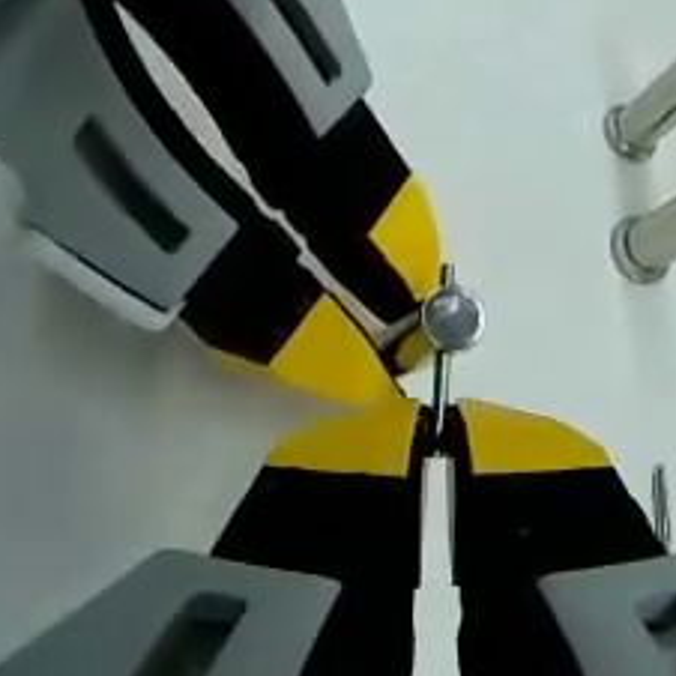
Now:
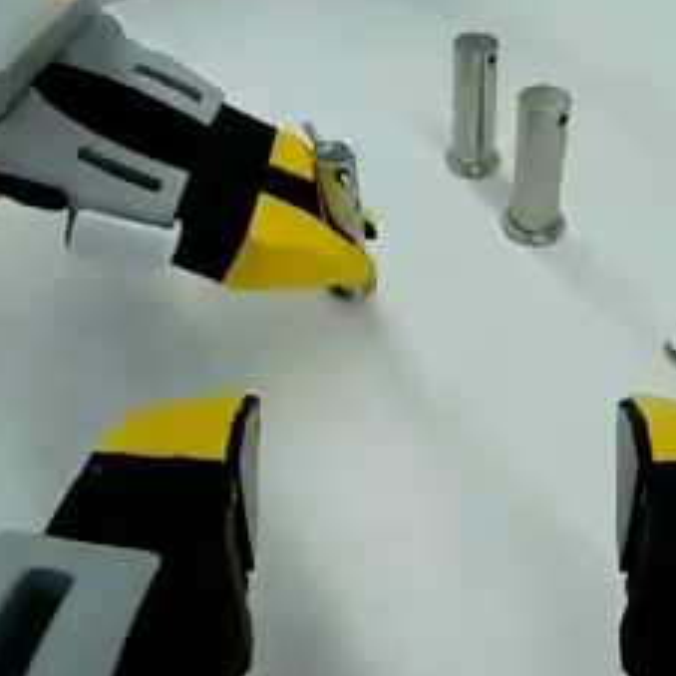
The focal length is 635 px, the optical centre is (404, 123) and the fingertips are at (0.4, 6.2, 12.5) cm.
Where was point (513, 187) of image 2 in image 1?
[657, 213]
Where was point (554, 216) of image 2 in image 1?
[662, 264]
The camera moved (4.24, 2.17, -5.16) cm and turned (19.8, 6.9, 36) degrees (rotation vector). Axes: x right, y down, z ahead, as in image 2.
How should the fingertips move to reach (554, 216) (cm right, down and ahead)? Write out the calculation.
Same point in image 1: (662, 264)
Lens distortion: too large to triangulate
Estimated depth ≈ 25.4 cm
Right of the camera ≈ 6.2 cm
Down from the camera ≈ 3.8 cm
From the fingertips = (right, down, depth) − fingertips = (6.2, 3.8, 25.4) − (0.4, 6.2, 12.5) = (5.8, -2.4, 12.9) cm
Between the fingers? no
